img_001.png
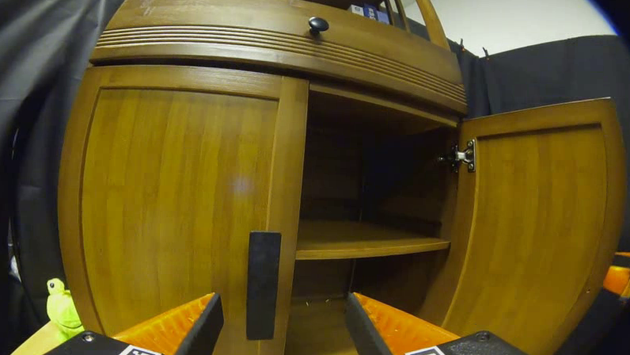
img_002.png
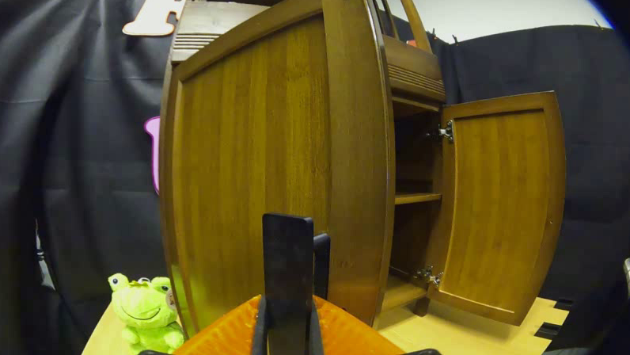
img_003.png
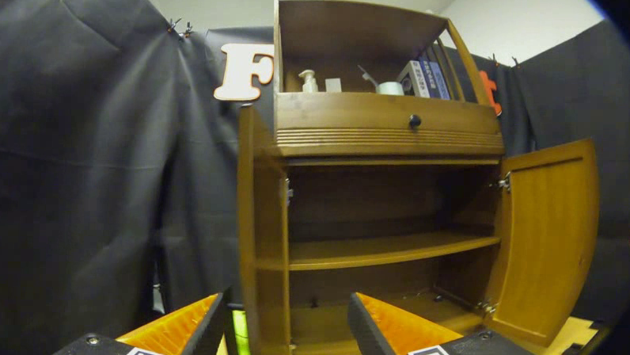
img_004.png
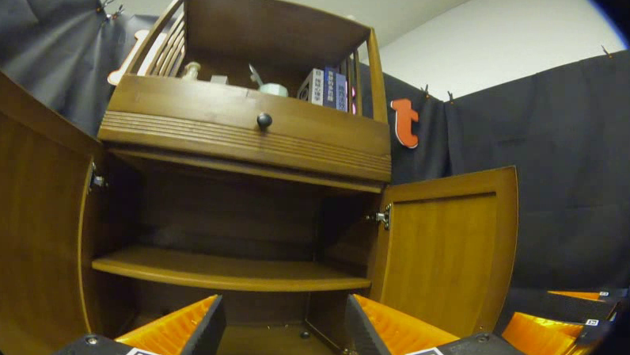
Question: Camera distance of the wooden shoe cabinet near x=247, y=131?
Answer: approximately 38.6 centimeters

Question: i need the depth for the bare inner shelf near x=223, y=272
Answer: approximately 41.2 centimeters

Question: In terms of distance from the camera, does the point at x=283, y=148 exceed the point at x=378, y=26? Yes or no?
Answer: no

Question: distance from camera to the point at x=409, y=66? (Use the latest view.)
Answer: approximately 162.4 centimeters

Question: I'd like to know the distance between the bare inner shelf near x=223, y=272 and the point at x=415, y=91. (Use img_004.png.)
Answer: approximately 120.0 centimeters

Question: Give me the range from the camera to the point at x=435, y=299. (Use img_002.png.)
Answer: approximately 50.0 centimeters

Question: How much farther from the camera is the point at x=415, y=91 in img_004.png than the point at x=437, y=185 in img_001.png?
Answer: 73.0 centimeters

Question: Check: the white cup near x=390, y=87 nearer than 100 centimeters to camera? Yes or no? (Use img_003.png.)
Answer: yes

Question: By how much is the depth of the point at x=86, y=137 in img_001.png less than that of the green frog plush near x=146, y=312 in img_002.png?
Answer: 13.6 centimeters

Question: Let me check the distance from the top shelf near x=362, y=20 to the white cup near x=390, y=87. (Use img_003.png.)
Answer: approximately 27.4 centimeters

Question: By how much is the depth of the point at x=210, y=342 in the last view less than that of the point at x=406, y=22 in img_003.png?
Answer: 52.9 centimeters

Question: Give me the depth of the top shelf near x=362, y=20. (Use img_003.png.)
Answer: approximately 63.6 centimeters

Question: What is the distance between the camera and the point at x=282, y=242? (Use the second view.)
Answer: approximately 11.3 centimeters

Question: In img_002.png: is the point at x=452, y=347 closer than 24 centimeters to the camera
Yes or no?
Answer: no

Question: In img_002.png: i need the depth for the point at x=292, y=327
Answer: approximately 10.8 centimeters

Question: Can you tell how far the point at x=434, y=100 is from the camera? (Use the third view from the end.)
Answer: approximately 47.7 centimeters

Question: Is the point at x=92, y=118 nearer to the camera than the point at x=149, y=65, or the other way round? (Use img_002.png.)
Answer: the point at x=92, y=118

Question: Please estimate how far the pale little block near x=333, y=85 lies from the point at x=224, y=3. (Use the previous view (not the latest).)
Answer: approximately 79.4 centimeters

